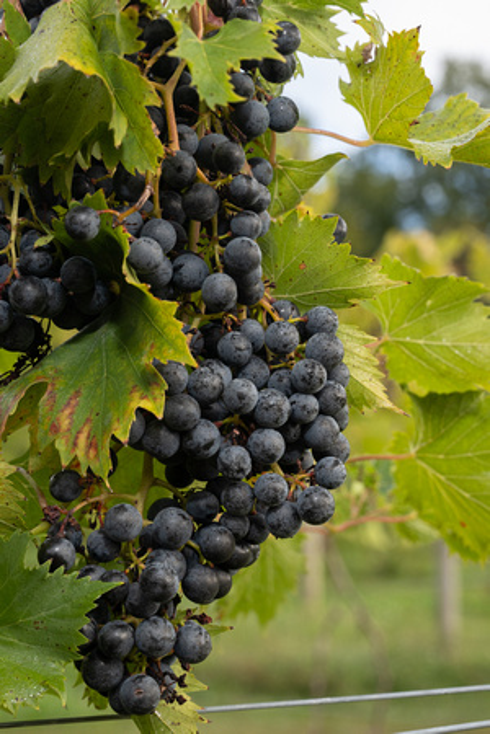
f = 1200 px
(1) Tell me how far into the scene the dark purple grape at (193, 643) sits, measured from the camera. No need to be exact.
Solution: 458 millimeters
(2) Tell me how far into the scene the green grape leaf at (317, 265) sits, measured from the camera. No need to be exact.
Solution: 524 millimeters
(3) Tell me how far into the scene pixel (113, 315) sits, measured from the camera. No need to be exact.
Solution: 474 millimeters
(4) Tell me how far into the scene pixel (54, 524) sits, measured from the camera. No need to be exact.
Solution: 465 millimeters
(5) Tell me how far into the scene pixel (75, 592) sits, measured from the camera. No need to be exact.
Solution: 448 millimeters
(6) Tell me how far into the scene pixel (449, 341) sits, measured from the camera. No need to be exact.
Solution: 644 millimeters
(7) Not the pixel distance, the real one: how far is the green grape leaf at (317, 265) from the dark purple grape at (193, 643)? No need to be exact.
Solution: 172 millimeters
